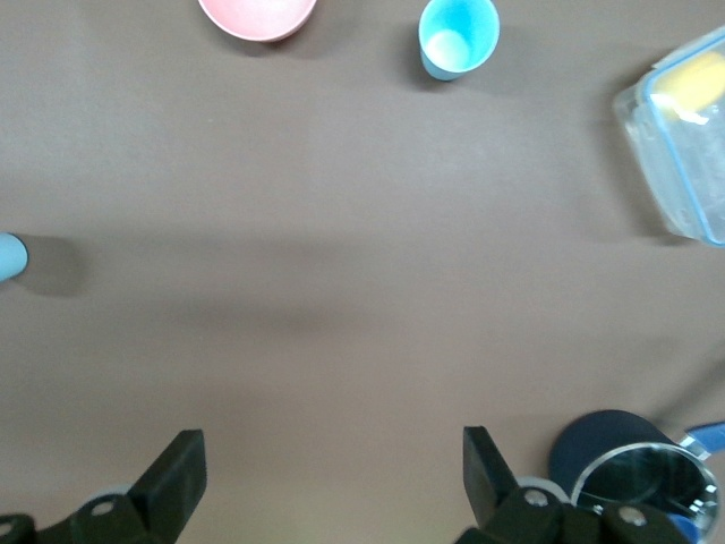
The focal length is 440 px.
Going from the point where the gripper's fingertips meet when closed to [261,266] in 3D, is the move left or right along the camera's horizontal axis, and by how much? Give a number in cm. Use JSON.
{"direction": "left", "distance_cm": 12.1}

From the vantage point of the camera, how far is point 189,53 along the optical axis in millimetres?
509

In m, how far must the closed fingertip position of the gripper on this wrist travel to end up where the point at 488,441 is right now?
0.057

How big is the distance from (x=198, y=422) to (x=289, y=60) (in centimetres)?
48.1

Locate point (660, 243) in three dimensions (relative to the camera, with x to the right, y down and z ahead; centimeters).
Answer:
(36.1, -3.7, 53.0)

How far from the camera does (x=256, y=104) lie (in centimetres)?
51.8

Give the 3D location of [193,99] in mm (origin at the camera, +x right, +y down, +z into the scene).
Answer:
(-205, -208, 519)

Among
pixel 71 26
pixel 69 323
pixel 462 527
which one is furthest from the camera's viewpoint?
pixel 462 527

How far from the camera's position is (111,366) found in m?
0.587

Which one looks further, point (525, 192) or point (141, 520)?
point (525, 192)

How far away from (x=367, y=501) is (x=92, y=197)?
1.785 feet

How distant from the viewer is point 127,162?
0.535 m

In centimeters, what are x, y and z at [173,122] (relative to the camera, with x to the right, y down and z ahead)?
(-23.1, -18.2, 52.5)

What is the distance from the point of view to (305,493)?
0.612 m

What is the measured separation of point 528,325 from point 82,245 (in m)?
0.579

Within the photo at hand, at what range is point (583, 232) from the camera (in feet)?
1.746

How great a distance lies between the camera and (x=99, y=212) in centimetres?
54.8

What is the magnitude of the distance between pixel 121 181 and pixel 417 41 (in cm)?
39.5

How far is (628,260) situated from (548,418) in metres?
0.228

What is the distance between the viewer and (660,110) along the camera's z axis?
0.442 m

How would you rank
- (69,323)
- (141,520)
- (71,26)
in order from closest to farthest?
(141,520)
(71,26)
(69,323)

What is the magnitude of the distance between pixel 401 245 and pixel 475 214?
97 millimetres

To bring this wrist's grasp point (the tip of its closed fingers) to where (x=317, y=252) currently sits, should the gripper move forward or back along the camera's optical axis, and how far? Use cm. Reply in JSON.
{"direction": "forward", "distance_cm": 38.5}

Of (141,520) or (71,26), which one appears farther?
(71,26)

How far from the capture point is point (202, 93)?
51.8 cm

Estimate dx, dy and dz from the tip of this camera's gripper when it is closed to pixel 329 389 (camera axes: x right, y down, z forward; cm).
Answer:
(-3.7, 9.4, 41.8)

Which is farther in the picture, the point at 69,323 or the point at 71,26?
the point at 69,323
